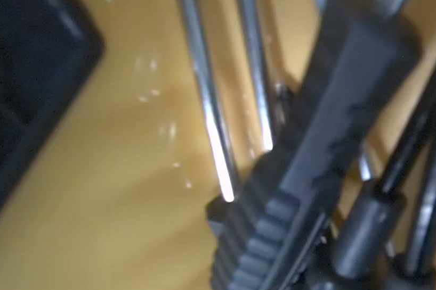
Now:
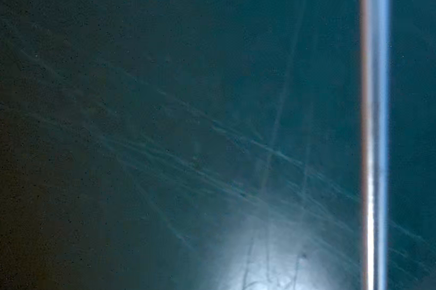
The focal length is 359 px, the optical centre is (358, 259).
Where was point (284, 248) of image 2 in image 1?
out of view
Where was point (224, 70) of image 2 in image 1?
out of view
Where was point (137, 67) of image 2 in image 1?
out of view
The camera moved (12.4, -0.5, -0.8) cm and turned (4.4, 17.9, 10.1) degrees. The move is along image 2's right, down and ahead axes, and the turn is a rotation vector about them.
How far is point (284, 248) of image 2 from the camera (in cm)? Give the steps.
In image 1: out of view, so can't triangulate
Depth: about 10.4 cm
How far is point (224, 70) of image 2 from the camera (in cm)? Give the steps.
In image 1: out of view, so can't triangulate
Depth: about 9.0 cm
